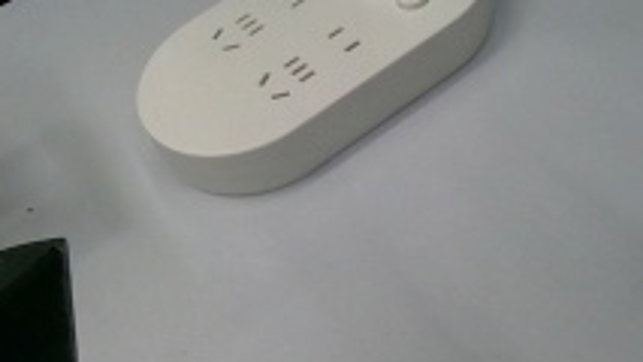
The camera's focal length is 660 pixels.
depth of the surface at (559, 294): 0.231 m.
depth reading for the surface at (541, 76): 0.293 m.
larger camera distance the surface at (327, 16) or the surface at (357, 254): The surface at (327, 16).
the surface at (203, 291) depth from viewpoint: 0.269 m.
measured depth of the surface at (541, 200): 0.255 m.
